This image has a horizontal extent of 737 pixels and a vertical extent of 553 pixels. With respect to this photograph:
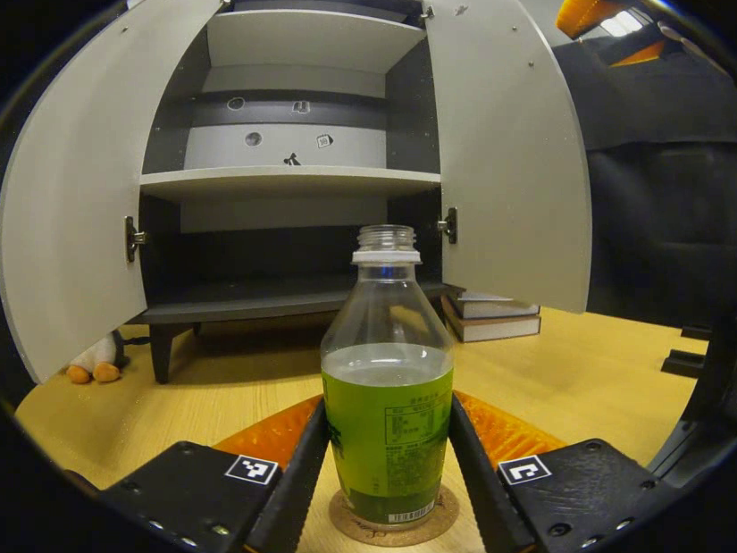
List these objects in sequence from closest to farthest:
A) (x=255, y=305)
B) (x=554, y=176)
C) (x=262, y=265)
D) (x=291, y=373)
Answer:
(x=554, y=176) → (x=255, y=305) → (x=291, y=373) → (x=262, y=265)

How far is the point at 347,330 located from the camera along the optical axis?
116 mm

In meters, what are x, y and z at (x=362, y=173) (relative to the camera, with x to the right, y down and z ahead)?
(-0.011, -0.165, 0.381)

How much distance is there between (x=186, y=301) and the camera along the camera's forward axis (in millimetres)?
385

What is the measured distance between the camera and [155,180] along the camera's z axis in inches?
11.01

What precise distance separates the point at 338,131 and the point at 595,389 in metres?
0.826

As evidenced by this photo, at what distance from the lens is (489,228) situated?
34.3 centimetres

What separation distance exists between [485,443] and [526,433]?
0.019 m

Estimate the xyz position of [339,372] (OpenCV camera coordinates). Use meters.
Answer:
(-0.012, 0.044, 0.109)

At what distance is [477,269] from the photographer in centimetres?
37.7

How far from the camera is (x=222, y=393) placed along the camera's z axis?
0.368 metres

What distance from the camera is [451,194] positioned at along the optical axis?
409mm

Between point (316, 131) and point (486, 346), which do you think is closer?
point (486, 346)

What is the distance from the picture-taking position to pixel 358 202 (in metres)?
0.658

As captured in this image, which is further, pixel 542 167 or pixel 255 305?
pixel 255 305

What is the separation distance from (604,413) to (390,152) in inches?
28.60

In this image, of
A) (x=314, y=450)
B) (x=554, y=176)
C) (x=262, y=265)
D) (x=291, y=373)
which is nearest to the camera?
(x=314, y=450)

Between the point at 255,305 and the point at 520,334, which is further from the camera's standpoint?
the point at 520,334

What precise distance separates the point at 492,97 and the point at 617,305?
120.9cm

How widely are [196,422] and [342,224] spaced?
0.546m

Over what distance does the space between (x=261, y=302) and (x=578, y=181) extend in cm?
43.5

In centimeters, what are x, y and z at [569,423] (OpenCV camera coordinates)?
(24.1, 20.9, 24.2)

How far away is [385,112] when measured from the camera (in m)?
0.669
